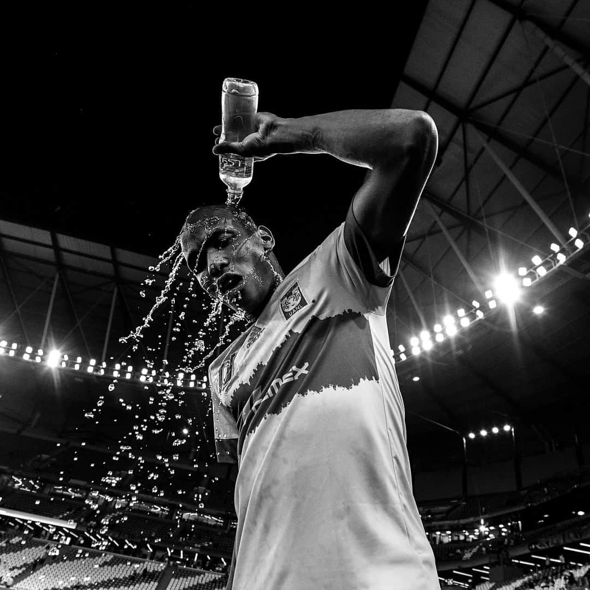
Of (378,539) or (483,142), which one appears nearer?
(378,539)

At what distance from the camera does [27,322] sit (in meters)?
21.8

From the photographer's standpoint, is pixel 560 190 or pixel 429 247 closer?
pixel 560 190

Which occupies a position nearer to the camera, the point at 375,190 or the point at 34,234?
the point at 375,190

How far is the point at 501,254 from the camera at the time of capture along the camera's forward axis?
13.0 meters

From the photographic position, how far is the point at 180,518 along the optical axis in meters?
23.4

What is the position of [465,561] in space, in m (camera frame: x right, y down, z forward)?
(6.43, 10.04, 18.31)

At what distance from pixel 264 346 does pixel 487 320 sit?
13.5 m

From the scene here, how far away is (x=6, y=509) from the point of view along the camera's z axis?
2103 cm

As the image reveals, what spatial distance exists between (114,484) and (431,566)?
26.8m

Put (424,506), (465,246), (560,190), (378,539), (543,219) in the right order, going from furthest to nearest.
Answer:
1. (424,506)
2. (465,246)
3. (560,190)
4. (543,219)
5. (378,539)

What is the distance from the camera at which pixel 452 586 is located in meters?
16.8

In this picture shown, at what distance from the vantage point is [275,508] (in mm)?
912

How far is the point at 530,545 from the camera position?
56.1 feet

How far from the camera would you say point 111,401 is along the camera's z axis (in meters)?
24.5

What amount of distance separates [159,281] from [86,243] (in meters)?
2.71

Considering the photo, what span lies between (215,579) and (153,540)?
165 inches

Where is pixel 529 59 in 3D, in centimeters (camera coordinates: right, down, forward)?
(473, -475, 980)

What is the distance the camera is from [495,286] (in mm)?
12711

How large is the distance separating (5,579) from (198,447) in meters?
11.7

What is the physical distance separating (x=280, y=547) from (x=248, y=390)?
438 millimetres

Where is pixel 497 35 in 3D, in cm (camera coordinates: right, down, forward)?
(406, -520, 975)

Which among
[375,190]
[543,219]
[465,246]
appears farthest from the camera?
[465,246]
